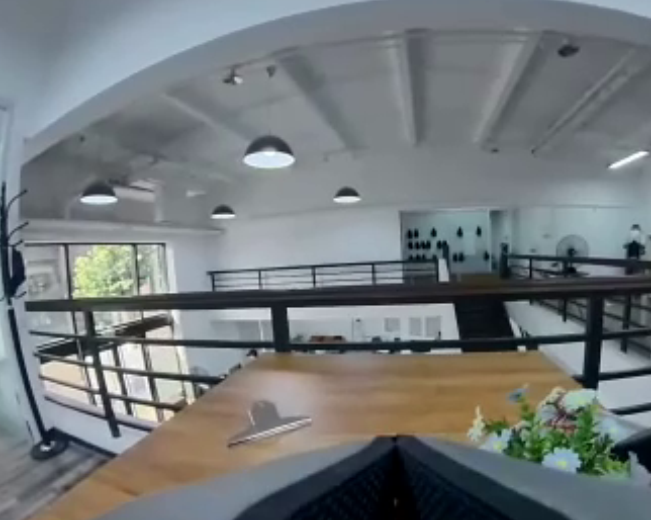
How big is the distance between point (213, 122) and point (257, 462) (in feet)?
17.216

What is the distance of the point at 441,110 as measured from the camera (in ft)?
16.626

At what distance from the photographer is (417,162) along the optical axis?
670.6cm

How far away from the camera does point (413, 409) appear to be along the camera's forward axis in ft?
2.078

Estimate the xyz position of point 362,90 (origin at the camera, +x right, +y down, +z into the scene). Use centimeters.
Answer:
(49.8, -272.6, 459.9)

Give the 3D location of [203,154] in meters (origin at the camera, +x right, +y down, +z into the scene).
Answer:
(-2.577, -2.171, 6.311)

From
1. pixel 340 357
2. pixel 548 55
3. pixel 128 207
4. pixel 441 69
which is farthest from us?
pixel 128 207

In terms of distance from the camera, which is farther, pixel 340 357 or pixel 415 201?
pixel 415 201

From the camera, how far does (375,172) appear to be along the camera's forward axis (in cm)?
697.5

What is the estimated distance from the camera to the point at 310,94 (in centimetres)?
446.5

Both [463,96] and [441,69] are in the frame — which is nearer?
[441,69]

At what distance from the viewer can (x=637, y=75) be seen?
247.9cm

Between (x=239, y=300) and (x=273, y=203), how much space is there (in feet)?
21.157

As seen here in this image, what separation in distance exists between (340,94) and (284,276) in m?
4.517

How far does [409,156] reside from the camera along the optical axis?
22.080ft

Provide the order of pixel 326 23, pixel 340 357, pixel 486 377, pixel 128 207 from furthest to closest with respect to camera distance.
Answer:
1. pixel 128 207
2. pixel 326 23
3. pixel 340 357
4. pixel 486 377

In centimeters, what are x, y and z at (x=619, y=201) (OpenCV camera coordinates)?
(655.6, -154.5, 491.0)

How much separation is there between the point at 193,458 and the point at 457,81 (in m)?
5.264

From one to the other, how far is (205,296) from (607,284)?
1.751m

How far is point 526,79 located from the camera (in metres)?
3.520

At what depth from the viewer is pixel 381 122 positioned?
568.1cm

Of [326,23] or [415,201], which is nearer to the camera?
[326,23]

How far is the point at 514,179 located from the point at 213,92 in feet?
20.304
